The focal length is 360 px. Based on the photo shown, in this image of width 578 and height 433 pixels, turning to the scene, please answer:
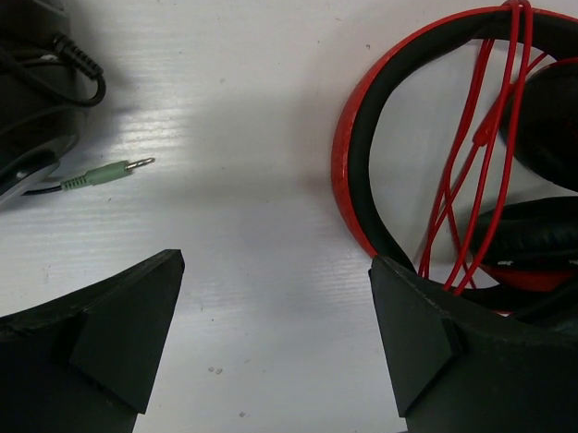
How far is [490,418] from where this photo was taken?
0.214 ft

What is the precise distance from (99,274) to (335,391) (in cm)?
17.8

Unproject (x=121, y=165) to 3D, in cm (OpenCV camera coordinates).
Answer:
(-8.9, -2.7, 19.2)

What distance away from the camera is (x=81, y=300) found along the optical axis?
0.091 metres

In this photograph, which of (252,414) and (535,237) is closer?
(535,237)

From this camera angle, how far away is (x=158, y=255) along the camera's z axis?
13.9 cm

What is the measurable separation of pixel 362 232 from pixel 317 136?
0.215ft

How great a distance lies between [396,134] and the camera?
0.751 feet

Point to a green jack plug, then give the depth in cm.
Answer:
[108, 172], 19.1 cm

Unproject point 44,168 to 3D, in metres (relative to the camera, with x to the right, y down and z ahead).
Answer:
(-0.103, -0.020, 0.152)

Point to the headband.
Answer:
[355, 172]

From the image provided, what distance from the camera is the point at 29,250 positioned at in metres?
0.197

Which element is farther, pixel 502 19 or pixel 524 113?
pixel 524 113

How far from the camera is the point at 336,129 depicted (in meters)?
0.218

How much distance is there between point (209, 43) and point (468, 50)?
0.159 metres

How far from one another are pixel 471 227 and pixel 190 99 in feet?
0.586

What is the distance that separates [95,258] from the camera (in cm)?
20.5

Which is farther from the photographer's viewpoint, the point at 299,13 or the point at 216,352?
the point at 216,352

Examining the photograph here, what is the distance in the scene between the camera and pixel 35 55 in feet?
0.434
